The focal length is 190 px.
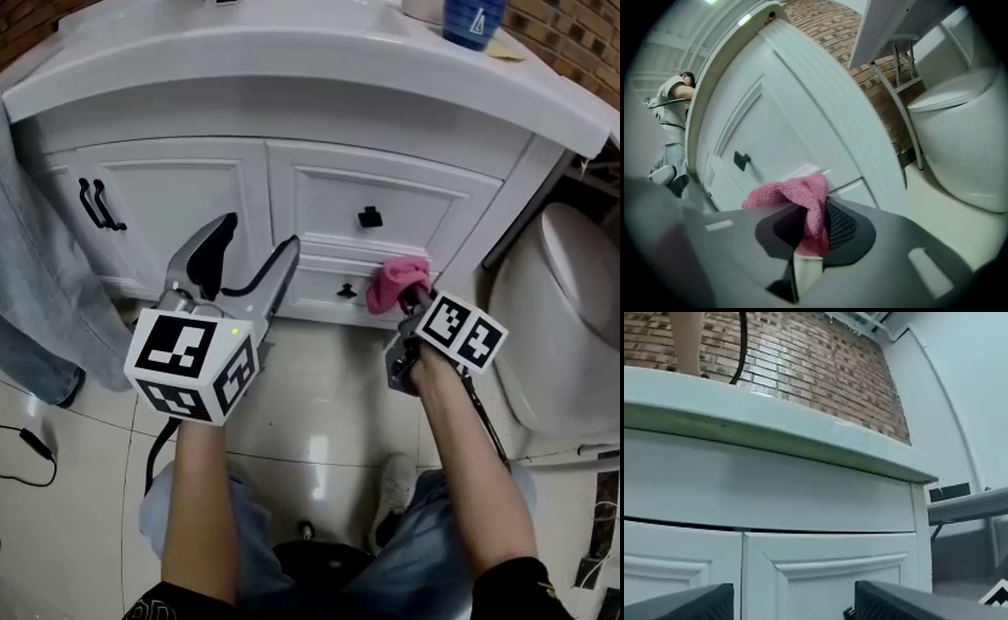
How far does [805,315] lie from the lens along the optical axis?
4.283 ft

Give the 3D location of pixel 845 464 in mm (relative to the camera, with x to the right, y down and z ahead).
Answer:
(41, -2, 271)

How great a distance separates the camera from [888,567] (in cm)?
25.5

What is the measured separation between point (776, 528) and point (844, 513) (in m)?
0.094

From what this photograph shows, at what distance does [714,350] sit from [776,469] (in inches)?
36.32

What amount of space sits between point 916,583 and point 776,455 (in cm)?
30.7

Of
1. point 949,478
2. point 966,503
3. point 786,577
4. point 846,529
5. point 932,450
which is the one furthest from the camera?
point 932,450

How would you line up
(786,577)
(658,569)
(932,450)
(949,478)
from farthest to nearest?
(932,450)
(949,478)
(786,577)
(658,569)

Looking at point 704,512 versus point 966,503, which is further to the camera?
point 966,503

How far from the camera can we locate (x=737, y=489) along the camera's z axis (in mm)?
186

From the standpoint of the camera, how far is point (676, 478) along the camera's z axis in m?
0.157

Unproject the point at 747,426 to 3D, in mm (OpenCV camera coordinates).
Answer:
(-66, -40, 178)

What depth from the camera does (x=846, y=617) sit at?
0.195 metres

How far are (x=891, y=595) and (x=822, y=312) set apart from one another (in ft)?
6.451

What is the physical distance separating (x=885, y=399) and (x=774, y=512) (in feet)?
4.567

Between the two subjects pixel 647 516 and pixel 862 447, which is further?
pixel 862 447

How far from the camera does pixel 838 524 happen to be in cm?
23.7

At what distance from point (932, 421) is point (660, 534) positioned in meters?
1.495

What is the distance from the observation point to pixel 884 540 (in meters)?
0.263

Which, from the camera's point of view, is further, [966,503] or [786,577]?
[966,503]

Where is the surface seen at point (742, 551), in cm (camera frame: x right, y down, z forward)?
(-7.1, 8.4, 16.7)

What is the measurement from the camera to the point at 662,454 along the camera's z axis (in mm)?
156

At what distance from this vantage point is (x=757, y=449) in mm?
215
